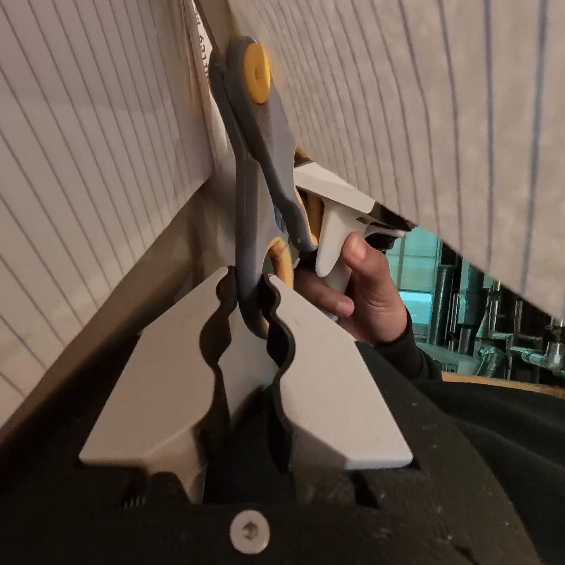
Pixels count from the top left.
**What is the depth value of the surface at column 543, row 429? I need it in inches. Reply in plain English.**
Roughly 8.4 in.

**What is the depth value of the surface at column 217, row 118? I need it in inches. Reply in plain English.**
Roughly 5.9 in.

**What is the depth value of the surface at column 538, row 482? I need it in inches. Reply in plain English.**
Roughly 6.9 in.

